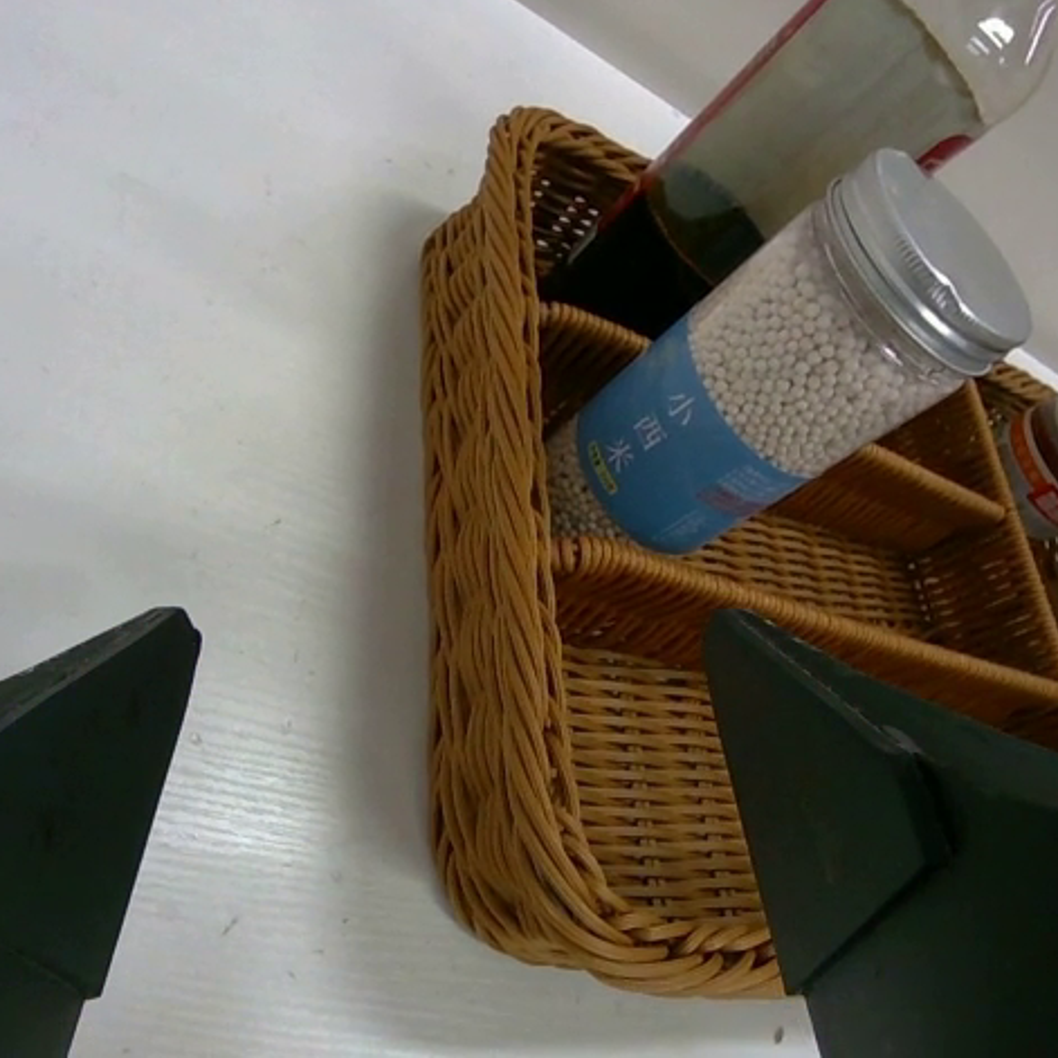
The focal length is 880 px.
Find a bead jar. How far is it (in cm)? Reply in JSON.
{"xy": [881, 299], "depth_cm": 19.5}
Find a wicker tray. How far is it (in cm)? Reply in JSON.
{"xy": [910, 591], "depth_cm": 41.2}
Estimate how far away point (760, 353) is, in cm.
21.7
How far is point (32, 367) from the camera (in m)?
0.242
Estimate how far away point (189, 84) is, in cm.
32.2
